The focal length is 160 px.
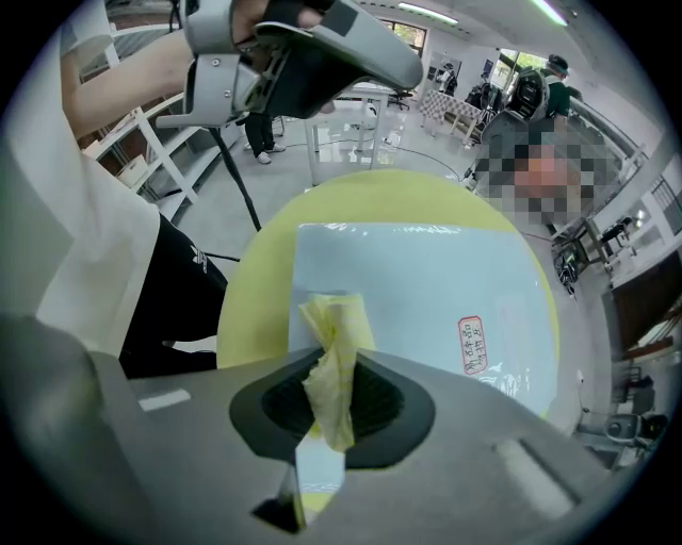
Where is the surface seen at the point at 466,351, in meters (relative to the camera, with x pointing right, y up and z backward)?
(0.112, -0.072, -0.109)

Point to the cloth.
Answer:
[333, 367]

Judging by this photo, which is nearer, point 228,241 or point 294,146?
point 228,241

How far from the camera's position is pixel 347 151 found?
1.63 metres

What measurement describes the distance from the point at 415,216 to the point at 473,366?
0.22m

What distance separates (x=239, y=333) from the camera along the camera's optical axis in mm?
163

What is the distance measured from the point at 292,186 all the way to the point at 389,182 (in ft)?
4.36

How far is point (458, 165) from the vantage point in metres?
1.65

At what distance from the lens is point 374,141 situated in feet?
3.27

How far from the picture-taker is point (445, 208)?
0.26 m

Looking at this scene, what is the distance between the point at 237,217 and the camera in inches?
47.08

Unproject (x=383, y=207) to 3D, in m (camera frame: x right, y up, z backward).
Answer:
(0.074, 0.102, -0.249)

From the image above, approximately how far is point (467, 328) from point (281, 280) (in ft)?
0.67

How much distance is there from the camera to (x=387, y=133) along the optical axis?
1946 millimetres

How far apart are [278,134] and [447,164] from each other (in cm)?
237.0

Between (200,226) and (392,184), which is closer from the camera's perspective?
(392,184)

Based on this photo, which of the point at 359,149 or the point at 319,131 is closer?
the point at 359,149

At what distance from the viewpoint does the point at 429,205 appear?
25.5 cm
